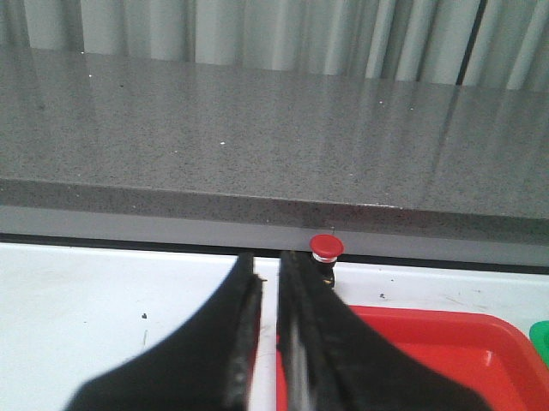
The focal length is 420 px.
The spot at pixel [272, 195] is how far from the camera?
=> 53.4 cm
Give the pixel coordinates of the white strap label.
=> There isn't a white strap label in this view.
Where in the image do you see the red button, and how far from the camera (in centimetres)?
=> [326, 249], 48.0 cm
